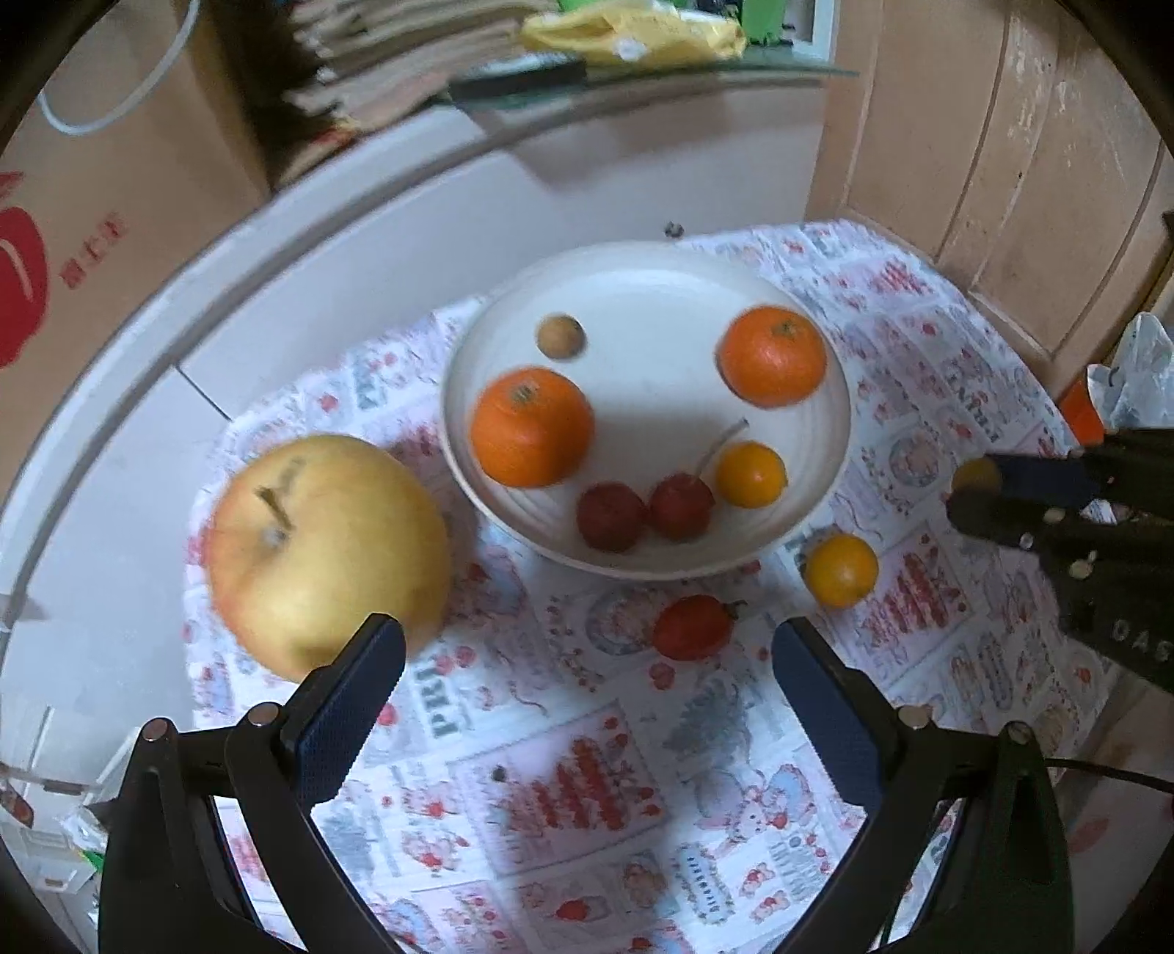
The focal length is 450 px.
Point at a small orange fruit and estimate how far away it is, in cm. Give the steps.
Position in the image: (532, 428)
Opposite edges: (505, 485), (556, 373)
Size in pixels = √((556 - 505)² + (485 - 373)²) = 123 px
True size ≈ 4.9 cm
Distance from the camera = focal length · true size / size in pixels = 450 · 4.9 / 123 = 17.9 cm
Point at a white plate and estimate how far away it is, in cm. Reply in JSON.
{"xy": [654, 310], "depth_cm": 23.8}
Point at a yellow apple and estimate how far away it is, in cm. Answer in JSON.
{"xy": [323, 534], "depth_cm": 11.2}
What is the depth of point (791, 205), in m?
0.584
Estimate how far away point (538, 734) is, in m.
0.151
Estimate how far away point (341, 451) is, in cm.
13.0
